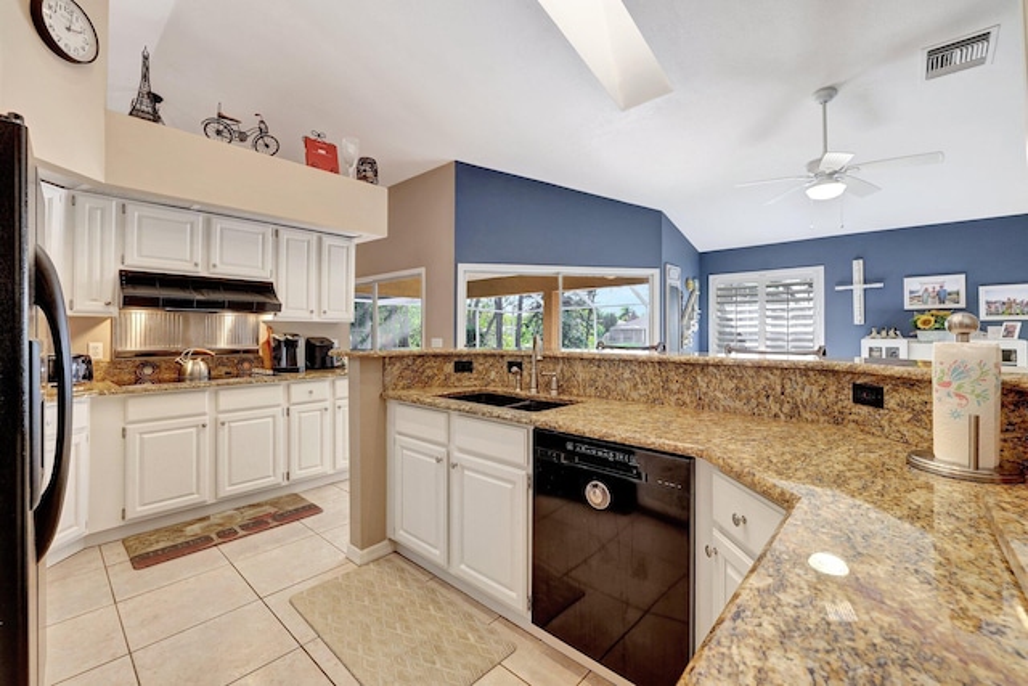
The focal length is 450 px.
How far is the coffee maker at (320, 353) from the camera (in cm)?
379.0
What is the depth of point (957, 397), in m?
0.985
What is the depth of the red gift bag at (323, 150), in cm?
357.6
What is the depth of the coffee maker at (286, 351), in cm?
360.5
